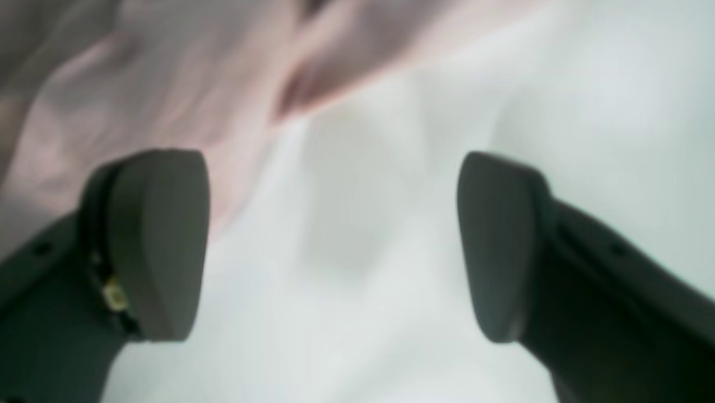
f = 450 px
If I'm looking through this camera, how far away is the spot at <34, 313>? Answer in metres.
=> Somewhere near 0.060 metres.
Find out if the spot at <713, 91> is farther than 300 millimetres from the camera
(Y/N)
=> N
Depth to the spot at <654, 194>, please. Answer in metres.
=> I'd estimate 0.145 metres.
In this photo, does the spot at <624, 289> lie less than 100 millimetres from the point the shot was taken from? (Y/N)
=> Y
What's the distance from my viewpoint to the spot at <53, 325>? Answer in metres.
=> Estimated at 0.064 metres.
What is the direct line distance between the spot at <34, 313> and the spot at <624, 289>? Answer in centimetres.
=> roughly 8.2 centimetres
